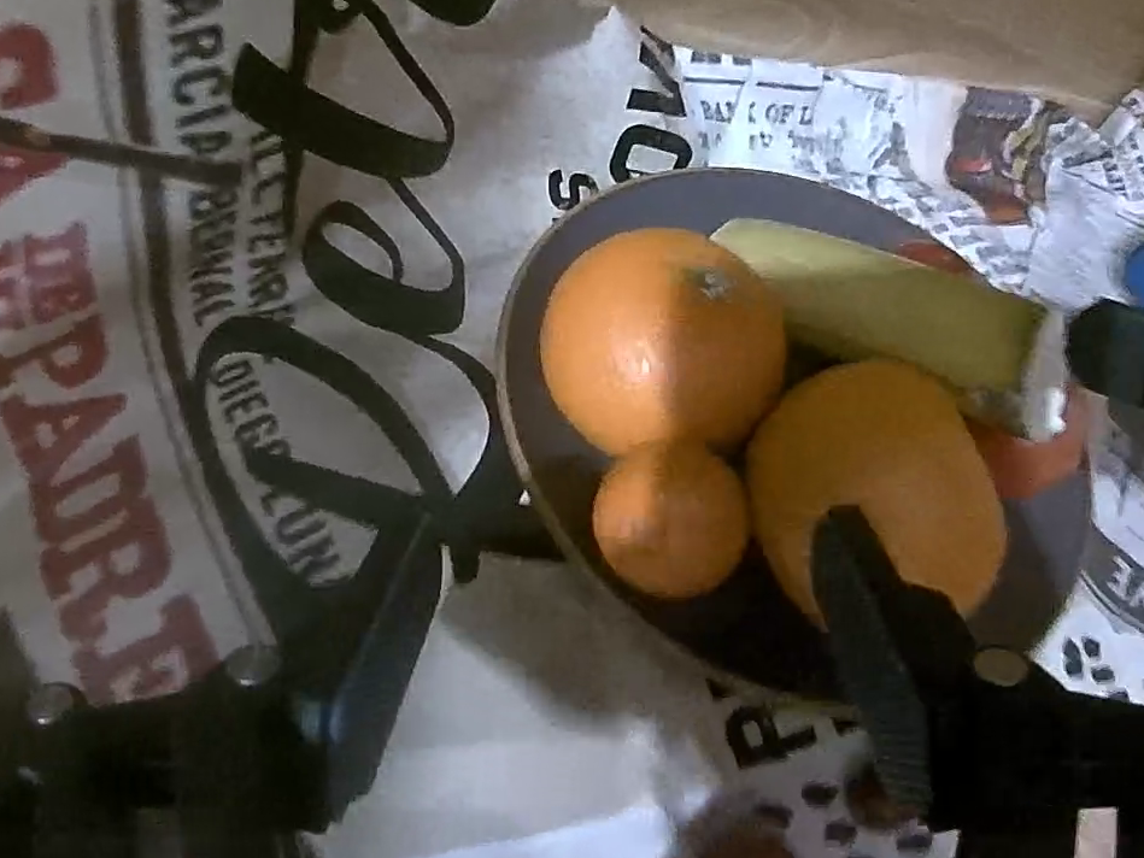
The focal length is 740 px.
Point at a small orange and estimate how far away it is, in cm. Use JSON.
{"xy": [672, 507], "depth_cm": 15.2}
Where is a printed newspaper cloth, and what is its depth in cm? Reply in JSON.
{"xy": [162, 398], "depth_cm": 17.9}
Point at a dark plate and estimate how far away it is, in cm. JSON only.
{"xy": [745, 633], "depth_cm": 15.9}
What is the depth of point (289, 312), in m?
0.20
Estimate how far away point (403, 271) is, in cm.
22.2
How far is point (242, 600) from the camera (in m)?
0.15
